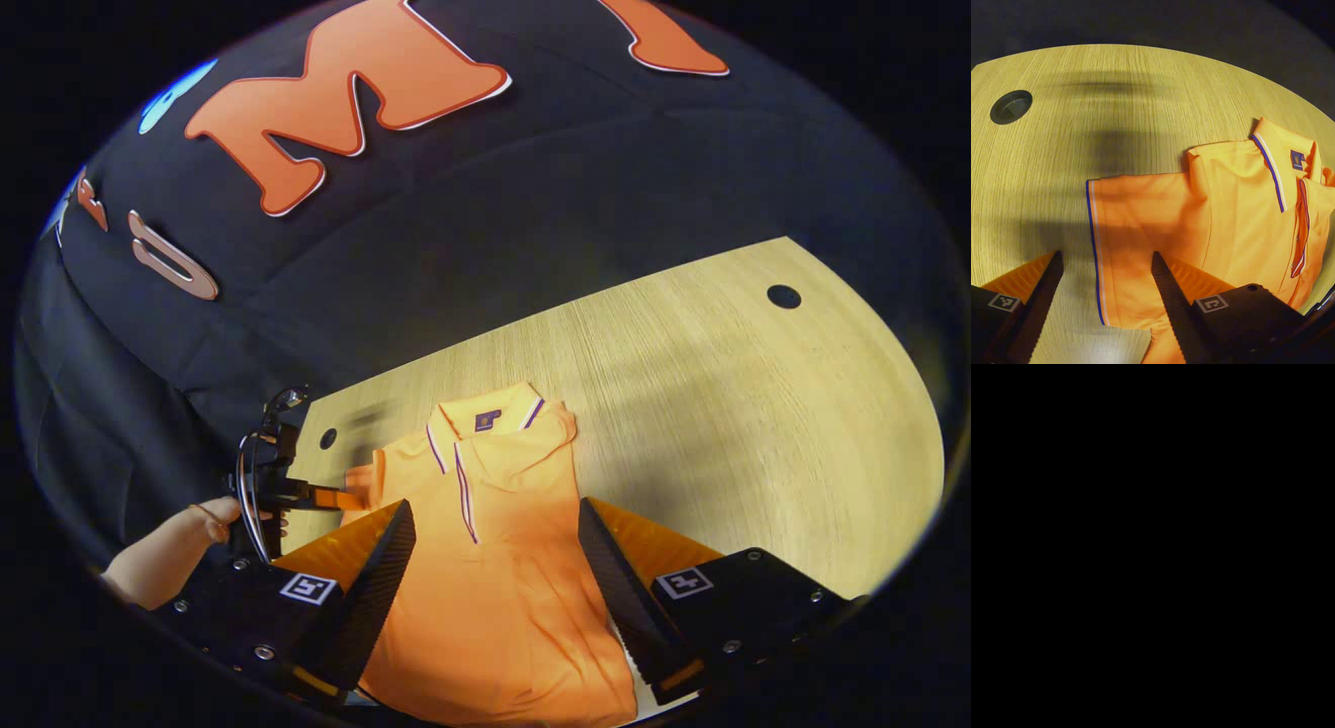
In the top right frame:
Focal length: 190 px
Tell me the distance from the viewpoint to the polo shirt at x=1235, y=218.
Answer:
18 cm
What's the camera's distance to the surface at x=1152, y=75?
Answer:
19 cm
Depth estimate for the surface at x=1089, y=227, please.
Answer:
15 cm
